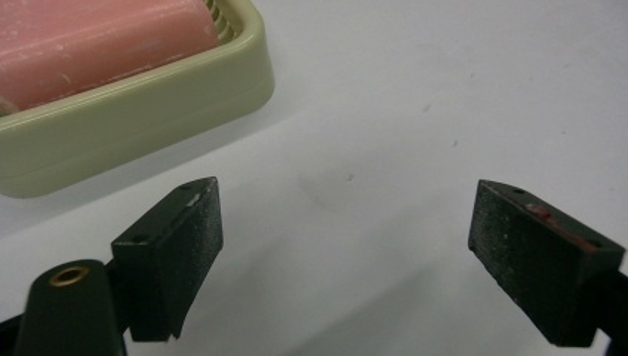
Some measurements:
[request] What's the camera depth reading for pixel [449, 138]? Roughly is fine. Spell it out.
[reply] one hundred forty-three millimetres
[request] i need the depth for the soap dish @ [135, 111]
Roughly is fine. Spell it out.
[reply] one hundred seventeen millimetres
[request] what is distance of pixel [30, 138] to the camera
Roughly is fine. Spell it out.
[reply] one hundred five millimetres
[request] Say the depth of pixel [95, 27]. Roughly is fine. Spell it out.
[reply] one hundred six millimetres
[request] Length of the straight line joining the soap dish @ [135, 111] and pixel [95, 27]? Roughly is fine. Spell it out.
[reply] twenty-nine millimetres
[request] How much distance separates the camera from pixel [128, 123]? Roughly is fine. Spell it out.
[reply] one hundred nineteen millimetres
